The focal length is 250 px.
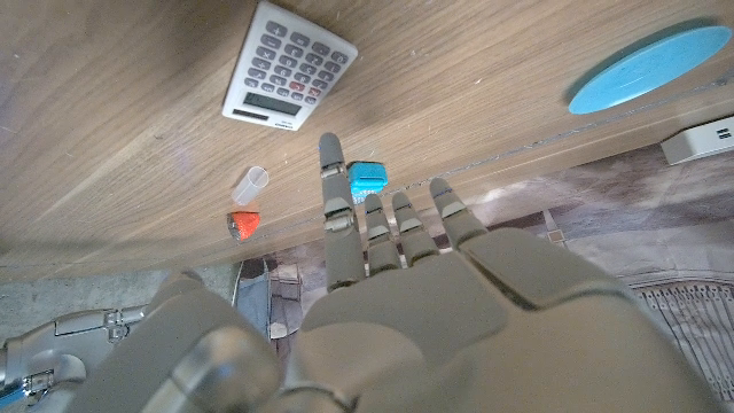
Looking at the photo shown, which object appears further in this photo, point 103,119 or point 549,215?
point 549,215

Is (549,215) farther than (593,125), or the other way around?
(549,215)

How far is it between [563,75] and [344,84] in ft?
0.625

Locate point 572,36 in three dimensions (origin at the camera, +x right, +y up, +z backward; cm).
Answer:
(14.5, 11.2, -17.5)

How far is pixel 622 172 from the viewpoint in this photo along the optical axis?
1.723ft

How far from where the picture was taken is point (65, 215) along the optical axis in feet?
0.985

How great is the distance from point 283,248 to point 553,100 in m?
0.843

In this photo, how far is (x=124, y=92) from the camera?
150 millimetres

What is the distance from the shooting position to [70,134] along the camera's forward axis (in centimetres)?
17.5

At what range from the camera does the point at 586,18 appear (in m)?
0.163

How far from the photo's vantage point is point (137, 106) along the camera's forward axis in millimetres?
162

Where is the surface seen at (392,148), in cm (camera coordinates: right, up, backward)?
(3.7, 6.9, -29.5)

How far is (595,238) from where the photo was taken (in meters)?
0.547

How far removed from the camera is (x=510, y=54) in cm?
18.1

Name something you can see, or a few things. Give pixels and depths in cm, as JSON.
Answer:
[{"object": "calculator", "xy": [290, 65], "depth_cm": 14.7}]

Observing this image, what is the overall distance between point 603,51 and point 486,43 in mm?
111

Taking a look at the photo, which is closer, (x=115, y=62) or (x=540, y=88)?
(x=115, y=62)

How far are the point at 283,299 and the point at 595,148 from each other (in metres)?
0.946
